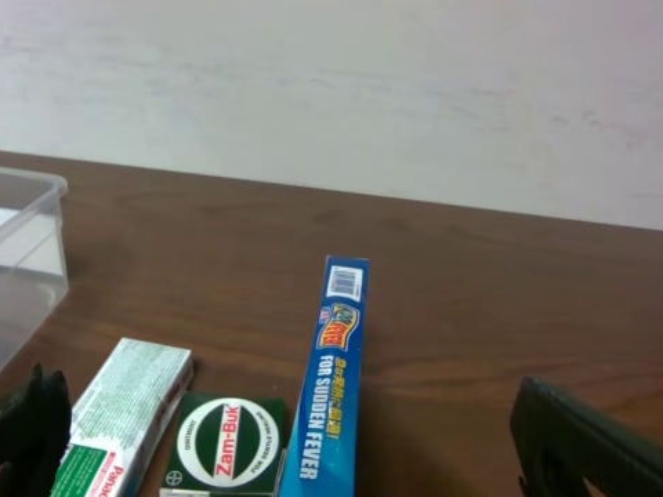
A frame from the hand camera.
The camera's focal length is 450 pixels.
### Estimate depth: the white-green box located at x=123, y=423. Use meters.
0.239m

### So how far is the green Zam-Buk box located at x=228, y=442 from the white-green box located at x=123, y=423, in meters?
0.060m

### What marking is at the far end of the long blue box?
There is a black-and-white barcode at its far end.

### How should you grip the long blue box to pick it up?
Close your fingers gently across its narrow width near the middle, so that the thin carton isn't crushed and stays balanced.

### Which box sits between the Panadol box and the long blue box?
The green Zam-Buk box sits between them.

### The point at x=252, y=436 or the point at x=518, y=347, farther from camera?
The point at x=518, y=347

### Do you think the point at x=499, y=475 or the green Zam-Buk box located at x=228, y=442 is closer to the camera?
The green Zam-Buk box located at x=228, y=442

